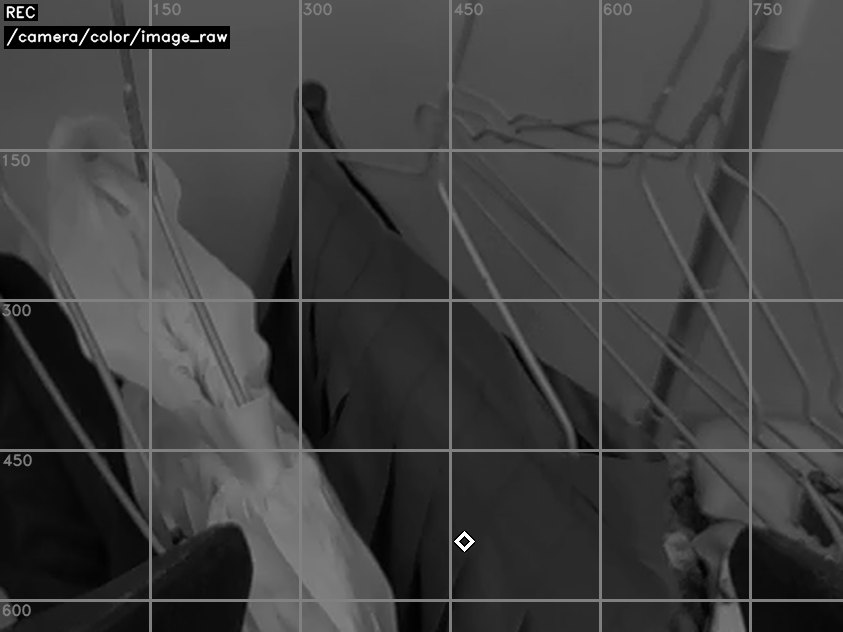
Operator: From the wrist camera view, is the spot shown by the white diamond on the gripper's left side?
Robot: yes
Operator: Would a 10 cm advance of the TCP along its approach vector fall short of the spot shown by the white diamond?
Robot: yes
